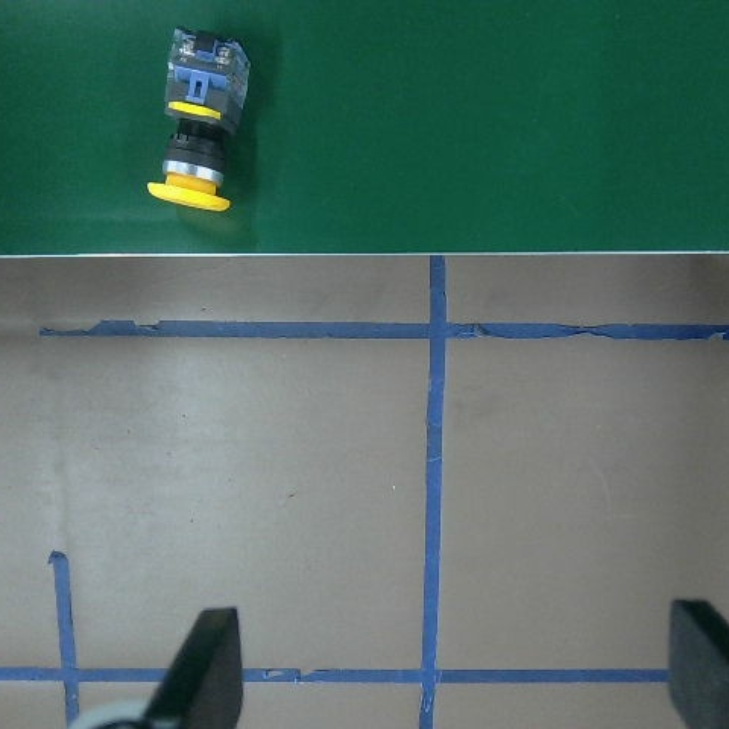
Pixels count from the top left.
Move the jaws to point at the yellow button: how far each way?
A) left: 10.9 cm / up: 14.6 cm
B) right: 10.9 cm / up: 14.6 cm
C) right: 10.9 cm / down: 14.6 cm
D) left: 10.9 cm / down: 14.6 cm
A) left: 10.9 cm / up: 14.6 cm
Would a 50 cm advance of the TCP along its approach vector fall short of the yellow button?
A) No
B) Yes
A) No
